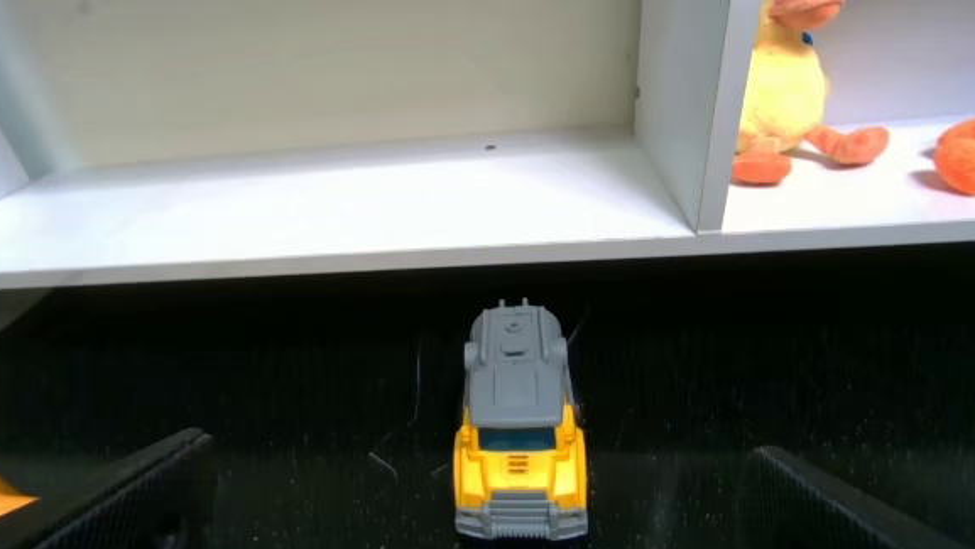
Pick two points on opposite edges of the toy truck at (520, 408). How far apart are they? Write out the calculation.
Real size ≈ 10.8 cm
Edge pixels: (520, 306), (520, 538)
Size in pixels = 538 - 306 = 232 px
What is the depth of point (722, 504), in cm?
25.3
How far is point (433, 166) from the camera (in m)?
0.409
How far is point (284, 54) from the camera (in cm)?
43.9
